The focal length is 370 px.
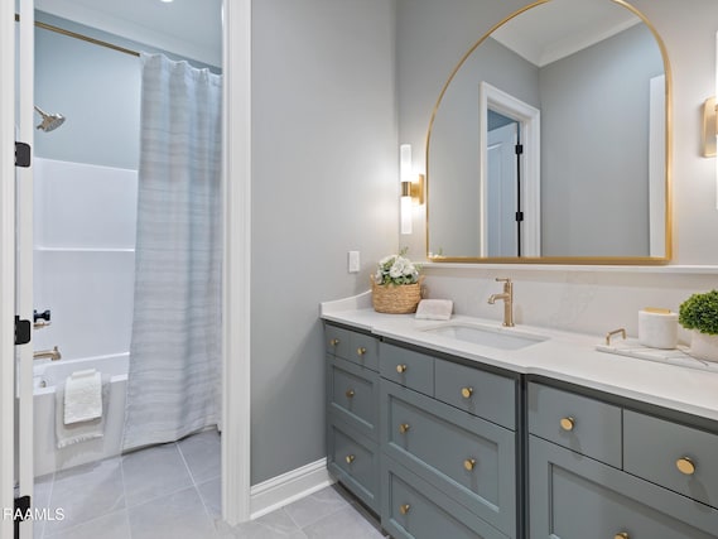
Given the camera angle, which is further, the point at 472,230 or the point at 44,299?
the point at 44,299

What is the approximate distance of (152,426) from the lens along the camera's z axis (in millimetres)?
2260

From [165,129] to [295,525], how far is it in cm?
233

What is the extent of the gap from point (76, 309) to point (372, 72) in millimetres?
2590

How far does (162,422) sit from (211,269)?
0.99m

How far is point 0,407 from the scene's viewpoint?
118 cm

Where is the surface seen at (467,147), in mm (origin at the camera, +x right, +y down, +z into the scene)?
(541, -611, 1865)

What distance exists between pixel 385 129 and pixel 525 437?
173cm

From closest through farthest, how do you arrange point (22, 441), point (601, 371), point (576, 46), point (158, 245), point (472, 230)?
point (601, 371)
point (22, 441)
point (576, 46)
point (472, 230)
point (158, 245)

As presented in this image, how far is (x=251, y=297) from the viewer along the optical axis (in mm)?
1697

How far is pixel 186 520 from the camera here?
1650mm

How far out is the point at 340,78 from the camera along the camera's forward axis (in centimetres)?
197

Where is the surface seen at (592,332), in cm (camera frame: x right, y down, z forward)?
(88, 24, 142)

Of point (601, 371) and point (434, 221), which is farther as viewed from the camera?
point (434, 221)

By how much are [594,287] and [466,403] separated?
2.29ft

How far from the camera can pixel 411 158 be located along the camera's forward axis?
7.04 feet

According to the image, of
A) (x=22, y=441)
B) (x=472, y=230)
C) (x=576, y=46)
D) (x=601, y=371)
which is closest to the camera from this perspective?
(x=601, y=371)

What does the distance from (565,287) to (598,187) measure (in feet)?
1.30

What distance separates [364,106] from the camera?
2.06 metres

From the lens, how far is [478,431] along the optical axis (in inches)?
45.4

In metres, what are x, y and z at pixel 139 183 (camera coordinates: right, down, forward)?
(-1.34, -0.52, 2.26)

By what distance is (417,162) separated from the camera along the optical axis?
2130 mm

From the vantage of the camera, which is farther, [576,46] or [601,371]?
[576,46]
